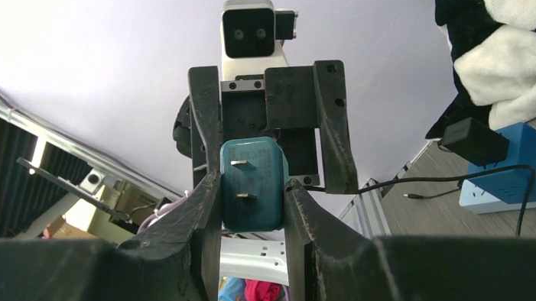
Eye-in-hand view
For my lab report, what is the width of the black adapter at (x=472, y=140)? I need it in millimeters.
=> 39 millimeters.
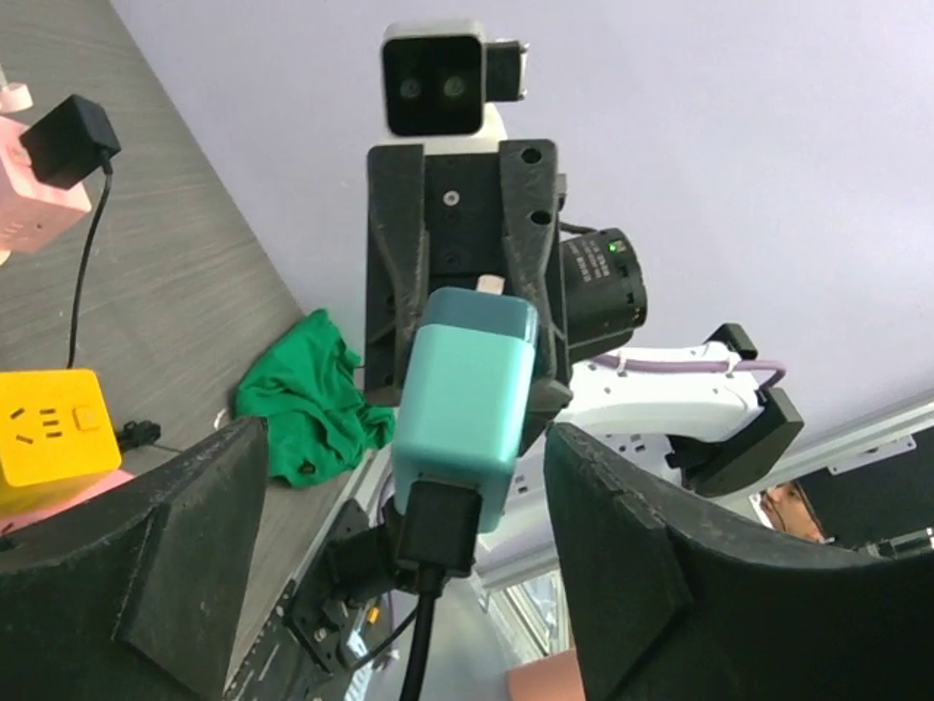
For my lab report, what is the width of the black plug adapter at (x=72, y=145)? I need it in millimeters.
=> 55 millimeters.
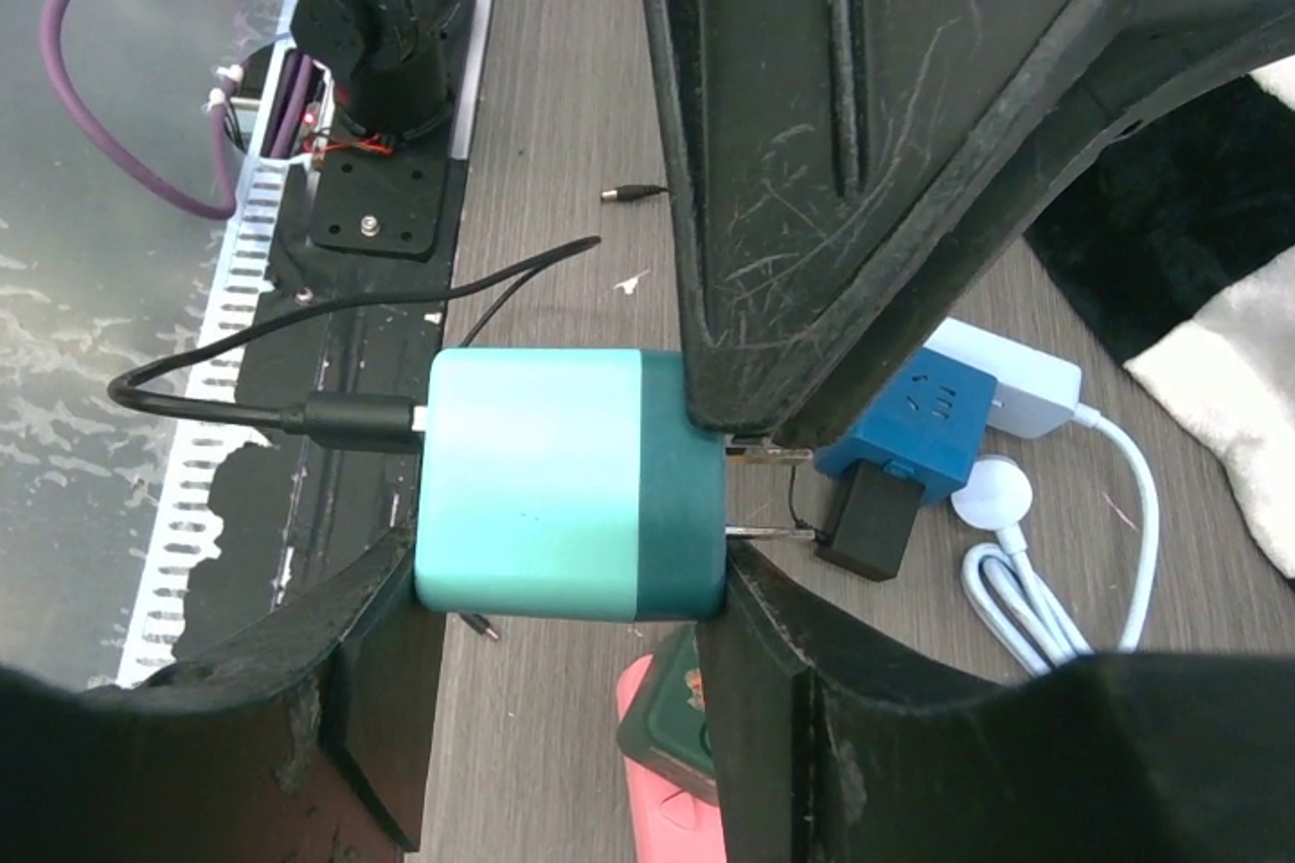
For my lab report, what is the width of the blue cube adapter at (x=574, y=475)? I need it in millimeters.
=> 44 millimeters.
